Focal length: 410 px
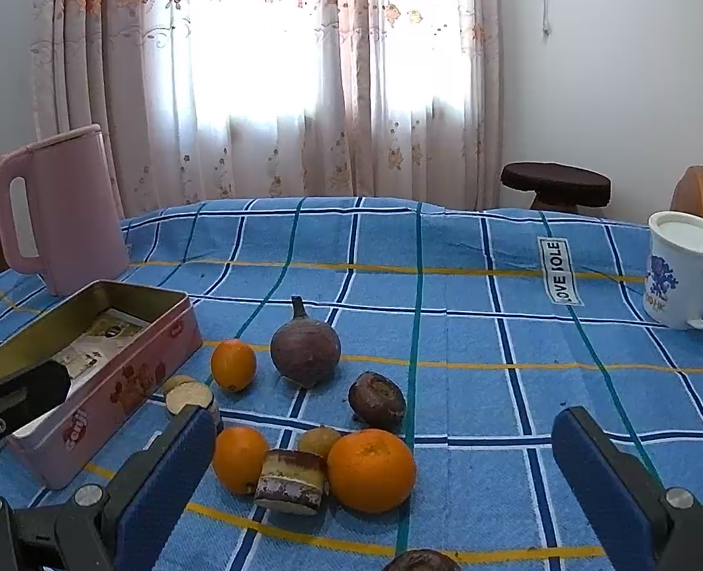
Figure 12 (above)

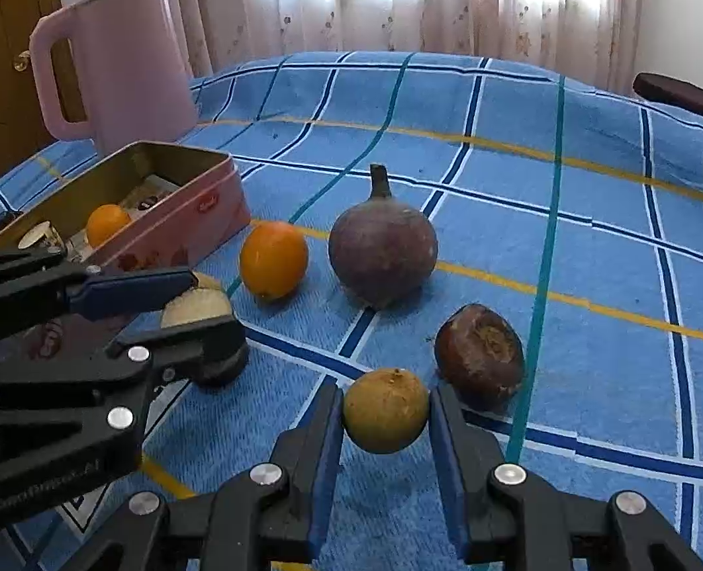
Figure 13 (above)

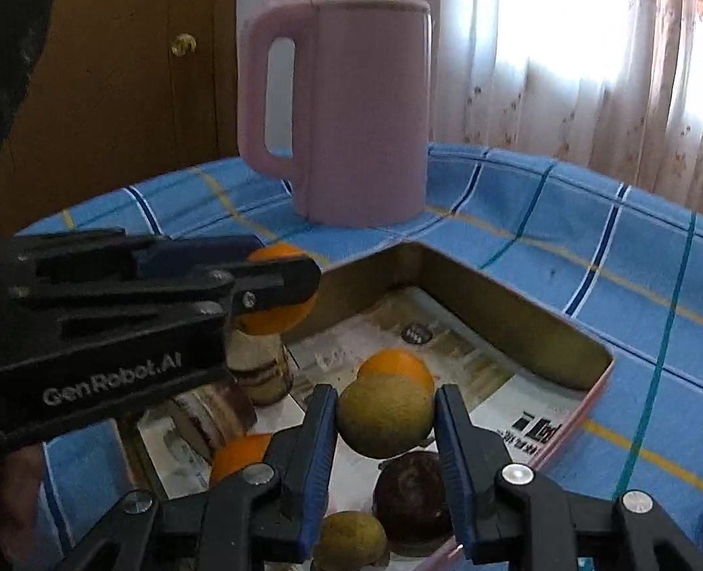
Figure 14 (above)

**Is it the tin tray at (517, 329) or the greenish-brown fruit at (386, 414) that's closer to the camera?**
Between the tin tray at (517, 329) and the greenish-brown fruit at (386, 414), the one closer to the camera is the greenish-brown fruit.

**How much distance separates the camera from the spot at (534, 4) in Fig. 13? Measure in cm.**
From the lens, the spot at (534, 4) in Fig. 13 is about 123.4 cm away.

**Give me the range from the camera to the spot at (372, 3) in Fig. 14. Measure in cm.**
The distance from the camera to the spot at (372, 3) in Fig. 14 is 27.3 cm.

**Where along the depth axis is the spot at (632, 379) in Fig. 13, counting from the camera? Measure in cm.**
The spot at (632, 379) in Fig. 13 has a depth from the camera of 14.1 cm.

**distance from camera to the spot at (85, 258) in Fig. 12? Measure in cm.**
Relative to the camera, the spot at (85, 258) in Fig. 12 sits at a depth of 46.2 cm.

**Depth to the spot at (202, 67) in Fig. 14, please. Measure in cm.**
Measured from the camera, the spot at (202, 67) in Fig. 14 is 86.2 cm away.

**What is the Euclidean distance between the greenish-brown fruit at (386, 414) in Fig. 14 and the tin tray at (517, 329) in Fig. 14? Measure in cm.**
The actual distance between the greenish-brown fruit at (386, 414) in Fig. 14 and the tin tray at (517, 329) in Fig. 14 is close to 13.3 cm.

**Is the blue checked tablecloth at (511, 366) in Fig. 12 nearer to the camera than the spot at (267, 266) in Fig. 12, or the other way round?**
In the depth comparison of the spot at (267, 266) in Fig. 12 and the blue checked tablecloth at (511, 366) in Fig. 12, the closer one is the blue checked tablecloth at (511, 366) in Fig. 12.

